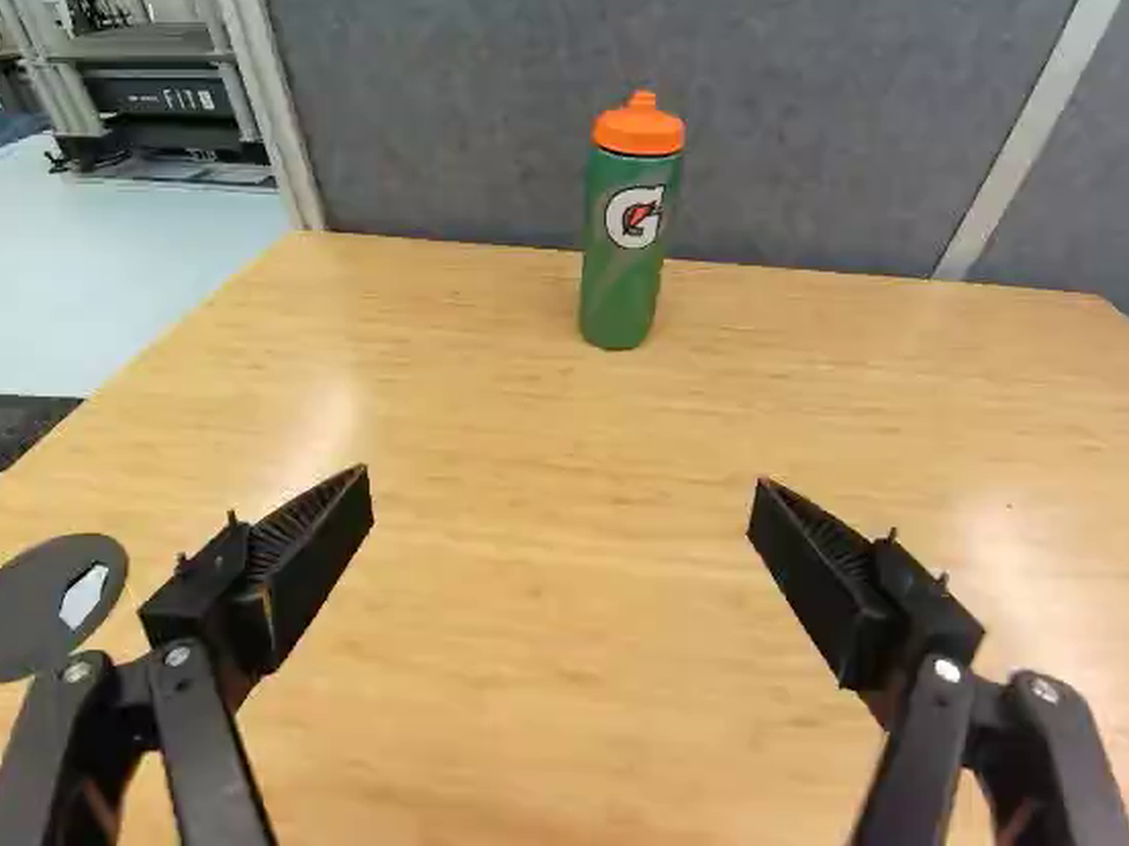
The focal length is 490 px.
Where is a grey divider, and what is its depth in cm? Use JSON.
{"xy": [848, 27], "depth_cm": 47.6}
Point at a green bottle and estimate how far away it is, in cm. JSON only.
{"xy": [633, 170], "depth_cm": 36.6}
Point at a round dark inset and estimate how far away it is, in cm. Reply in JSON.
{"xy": [31, 612], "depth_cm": 27.3}
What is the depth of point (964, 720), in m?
0.093
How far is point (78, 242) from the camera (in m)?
2.146
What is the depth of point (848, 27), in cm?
47.6
